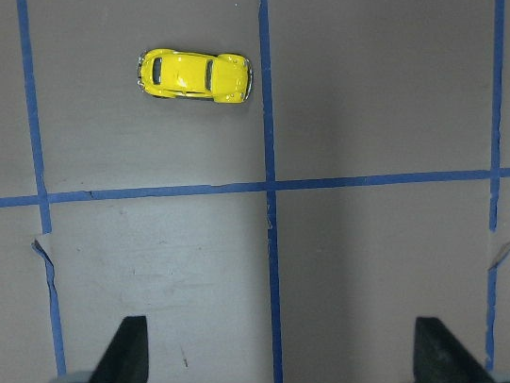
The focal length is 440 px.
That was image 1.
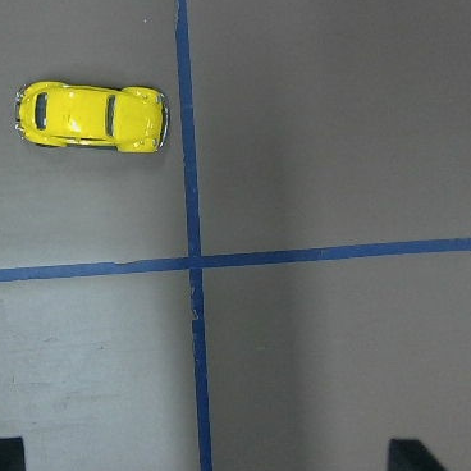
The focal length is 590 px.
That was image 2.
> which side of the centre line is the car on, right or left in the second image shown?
left
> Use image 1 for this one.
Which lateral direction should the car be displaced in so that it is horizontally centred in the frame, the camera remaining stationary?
right
